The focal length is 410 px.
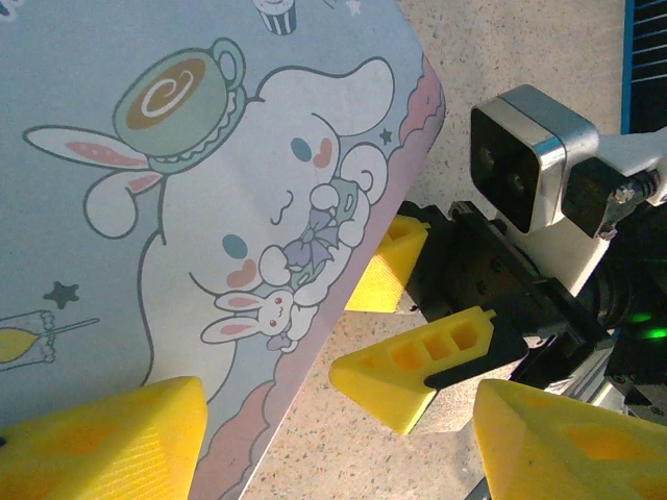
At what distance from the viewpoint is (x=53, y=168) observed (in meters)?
0.079

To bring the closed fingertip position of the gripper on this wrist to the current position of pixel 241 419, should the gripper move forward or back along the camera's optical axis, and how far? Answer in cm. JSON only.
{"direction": "forward", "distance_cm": 2.1}

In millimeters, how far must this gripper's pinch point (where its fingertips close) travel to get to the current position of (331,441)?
173

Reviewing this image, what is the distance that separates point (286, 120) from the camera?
115mm

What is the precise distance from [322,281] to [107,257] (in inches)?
2.46

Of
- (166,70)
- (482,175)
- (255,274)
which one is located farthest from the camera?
(482,175)

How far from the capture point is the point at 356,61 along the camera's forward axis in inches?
5.08

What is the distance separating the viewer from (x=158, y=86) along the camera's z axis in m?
0.091

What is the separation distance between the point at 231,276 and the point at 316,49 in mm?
70

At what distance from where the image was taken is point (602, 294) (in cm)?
18.9

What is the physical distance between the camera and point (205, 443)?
0.352ft

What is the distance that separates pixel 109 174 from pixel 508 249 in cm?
15.3

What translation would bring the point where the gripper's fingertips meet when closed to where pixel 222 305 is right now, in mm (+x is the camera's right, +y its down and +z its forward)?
(-30, -19, 13)

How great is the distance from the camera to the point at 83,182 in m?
0.082

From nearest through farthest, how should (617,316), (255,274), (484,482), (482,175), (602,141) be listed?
(255,274)
(602,141)
(482,175)
(617,316)
(484,482)

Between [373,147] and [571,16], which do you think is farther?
[571,16]

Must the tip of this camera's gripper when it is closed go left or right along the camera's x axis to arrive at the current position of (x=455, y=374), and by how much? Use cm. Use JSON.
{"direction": "right", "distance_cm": 4.2}

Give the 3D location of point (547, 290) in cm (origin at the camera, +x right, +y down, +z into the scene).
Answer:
(8.7, 1.6, 16.3)

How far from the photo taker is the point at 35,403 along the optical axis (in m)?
0.080

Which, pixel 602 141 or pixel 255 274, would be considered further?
pixel 602 141

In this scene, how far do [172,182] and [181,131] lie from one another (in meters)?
0.012

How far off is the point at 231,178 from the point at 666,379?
8.76 inches

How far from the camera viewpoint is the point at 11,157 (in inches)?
2.94

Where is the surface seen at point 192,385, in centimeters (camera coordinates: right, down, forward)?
(-3.0, 2.9, 8.7)

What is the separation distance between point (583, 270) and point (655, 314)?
0.071 metres

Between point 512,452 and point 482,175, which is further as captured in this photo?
point 482,175

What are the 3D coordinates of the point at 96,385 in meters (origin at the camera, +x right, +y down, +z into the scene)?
(-0.051, 0.030, 0.087)
